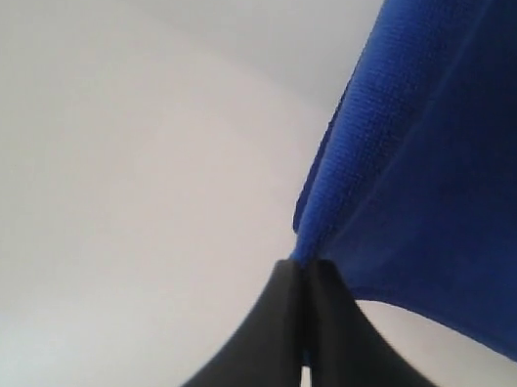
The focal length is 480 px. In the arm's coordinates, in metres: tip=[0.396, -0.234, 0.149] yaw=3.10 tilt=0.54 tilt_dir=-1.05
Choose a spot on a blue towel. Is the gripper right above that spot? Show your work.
Blue towel: pixel (456, 197)
Spot straight below the gripper: (378, 254)
Offset right in the image ≈ 0.038 m
Offset up in the image ≈ 0.027 m
Image right, in the arm's axes = (cos(yaw), sin(yaw)) = (cos(3.10), sin(3.10)) = (-0.999, 0.042)
Image up, in the arm's axes = (-sin(yaw), cos(yaw)) = (-0.042, -0.999)
Move = offset right · image right + offset up · image up = 0.038 · (-0.999, 0.042) + 0.027 · (-0.042, -0.999) = (-0.039, -0.025) m
Goal = tip + move = (0.396, -0.234) + (-0.039, -0.025) = (0.357, -0.259) m
Length of the move = √((-0.039)² + (-0.025)²) = 0.046 m
Lined up (within 0.02 m)? 0.046 ≥ 0.02, so no
